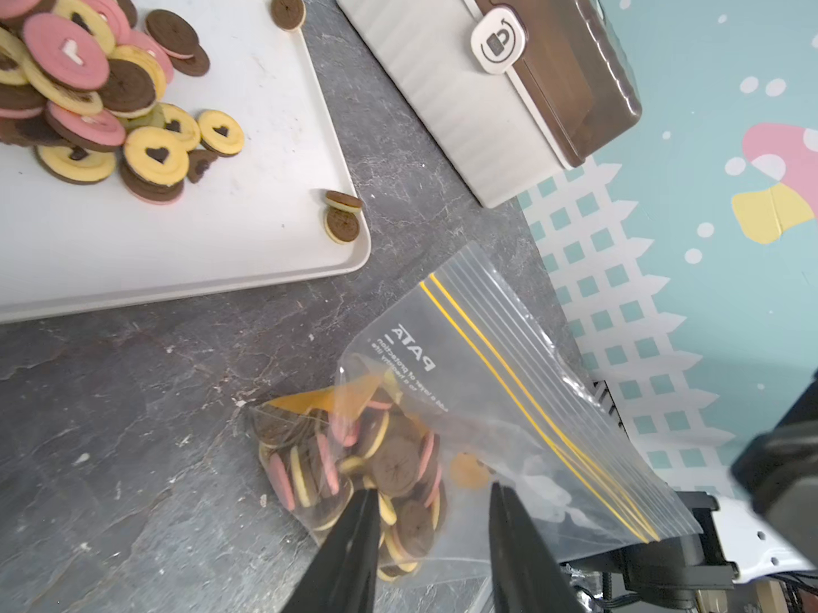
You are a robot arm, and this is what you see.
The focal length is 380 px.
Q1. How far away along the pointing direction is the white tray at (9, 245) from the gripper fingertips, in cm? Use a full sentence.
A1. The approach-axis offset between the TCP and the white tray at (9, 245) is 10.4 centimetres.

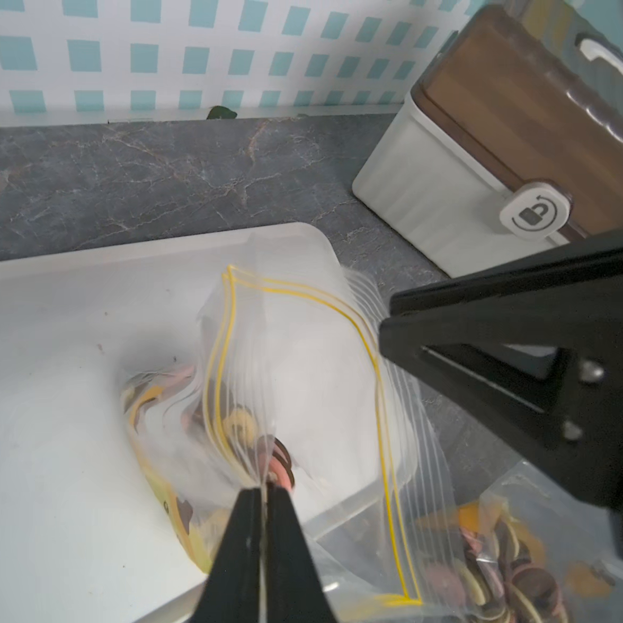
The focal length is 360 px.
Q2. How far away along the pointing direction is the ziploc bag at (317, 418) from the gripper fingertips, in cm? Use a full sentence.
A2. The approach-axis offset between the TCP and the ziploc bag at (317, 418) is 19.0 centimetres.

